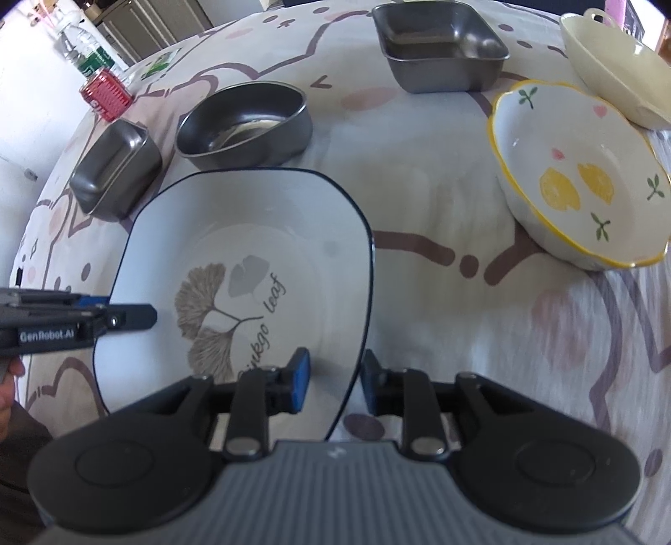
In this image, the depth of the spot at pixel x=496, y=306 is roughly six inches.
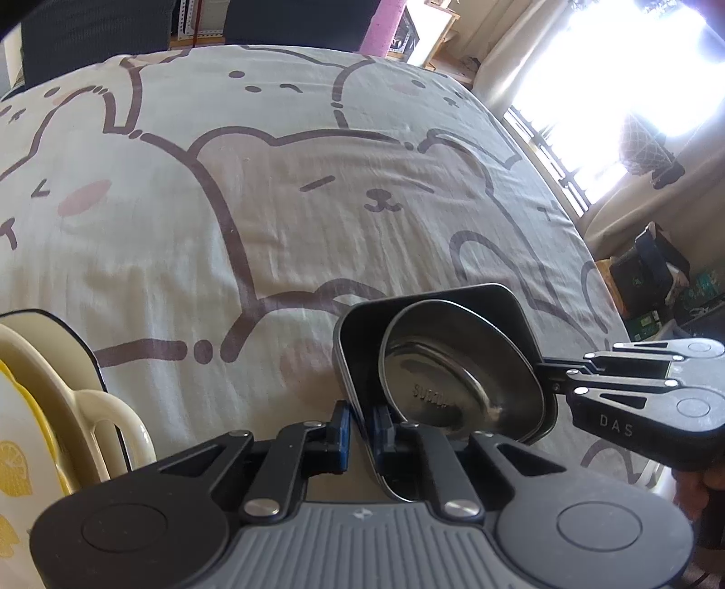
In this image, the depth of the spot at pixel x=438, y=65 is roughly seventy-four inches.
